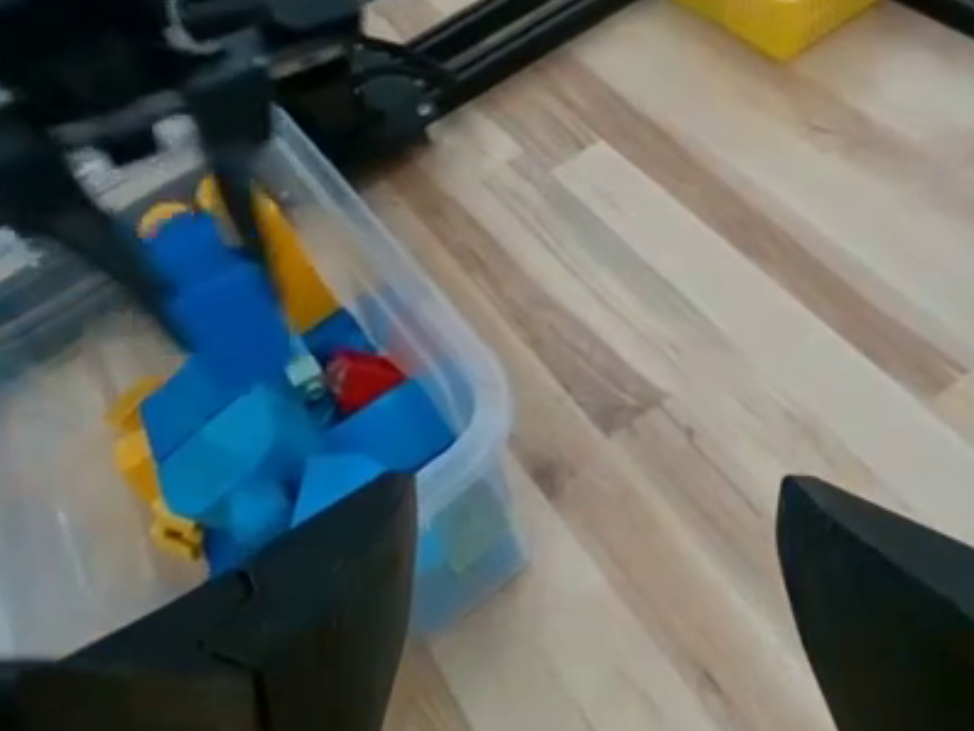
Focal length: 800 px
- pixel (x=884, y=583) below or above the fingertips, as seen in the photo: below
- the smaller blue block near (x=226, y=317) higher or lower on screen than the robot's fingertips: higher
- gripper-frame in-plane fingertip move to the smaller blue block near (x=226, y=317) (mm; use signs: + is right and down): (-113, 23)
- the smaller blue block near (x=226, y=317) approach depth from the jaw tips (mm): 164
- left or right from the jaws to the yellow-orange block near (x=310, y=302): left
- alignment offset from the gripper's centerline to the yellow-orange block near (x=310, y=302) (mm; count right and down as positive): (-130, 64)
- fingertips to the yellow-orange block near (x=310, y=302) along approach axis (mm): 331
